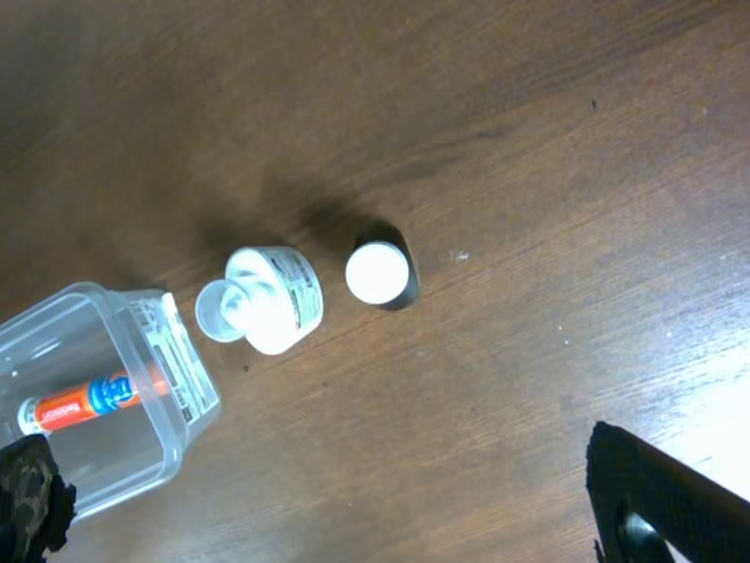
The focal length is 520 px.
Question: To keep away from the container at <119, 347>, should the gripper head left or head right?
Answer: right

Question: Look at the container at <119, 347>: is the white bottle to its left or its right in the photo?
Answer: right

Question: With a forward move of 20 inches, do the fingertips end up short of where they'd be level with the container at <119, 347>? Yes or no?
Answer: No

